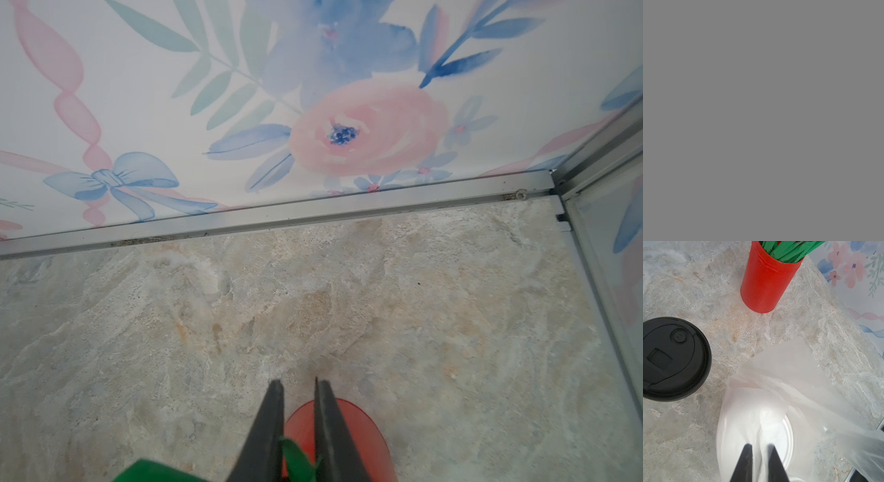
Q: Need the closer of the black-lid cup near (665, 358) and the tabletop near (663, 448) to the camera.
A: the black-lid cup
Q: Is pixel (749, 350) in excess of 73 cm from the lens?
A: no
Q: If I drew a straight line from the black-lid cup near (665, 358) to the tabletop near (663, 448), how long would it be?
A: 21.5 cm
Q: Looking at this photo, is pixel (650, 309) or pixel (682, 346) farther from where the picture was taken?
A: pixel (650, 309)
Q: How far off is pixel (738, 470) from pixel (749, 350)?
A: 31.4 cm
